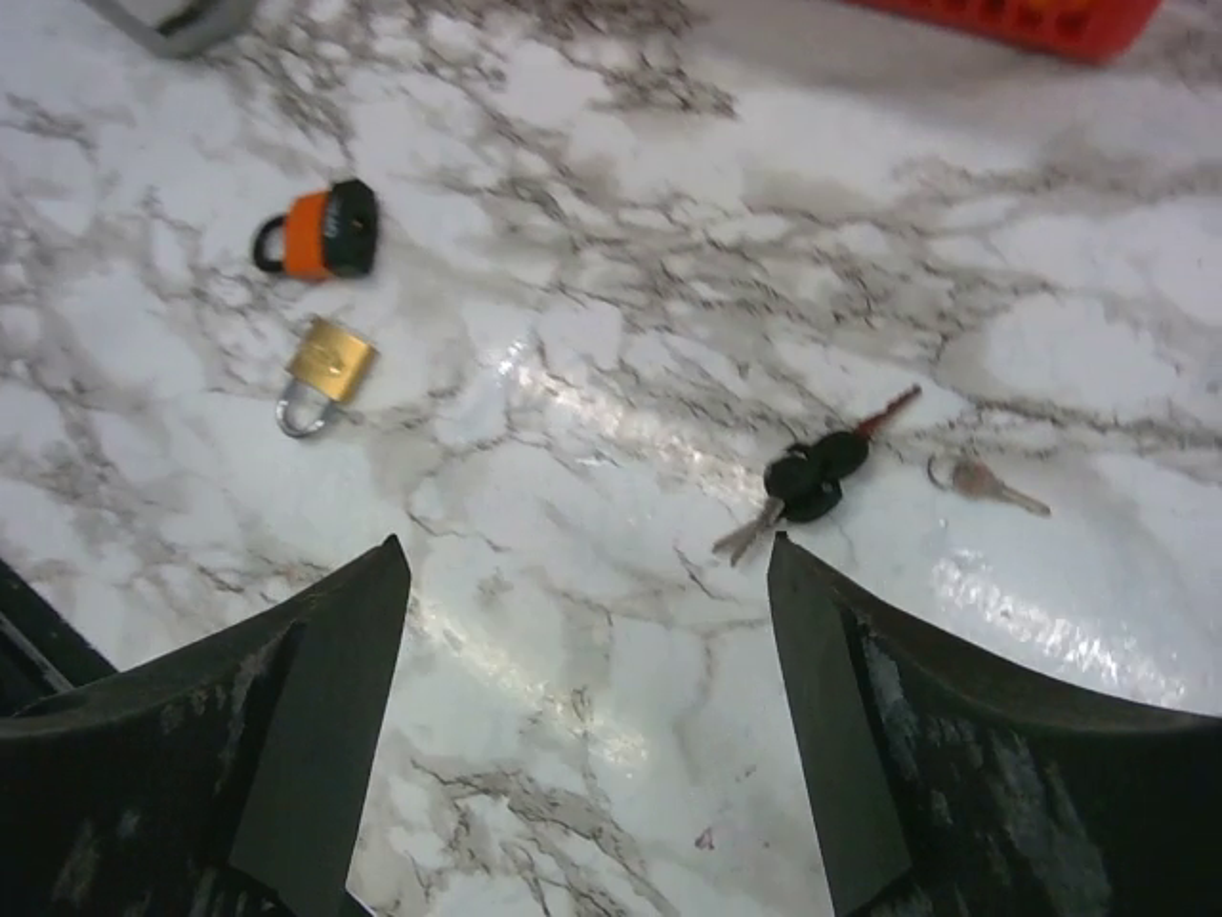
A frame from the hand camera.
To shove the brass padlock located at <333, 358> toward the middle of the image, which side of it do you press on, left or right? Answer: left
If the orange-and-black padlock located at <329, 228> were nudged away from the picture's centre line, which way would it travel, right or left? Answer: left
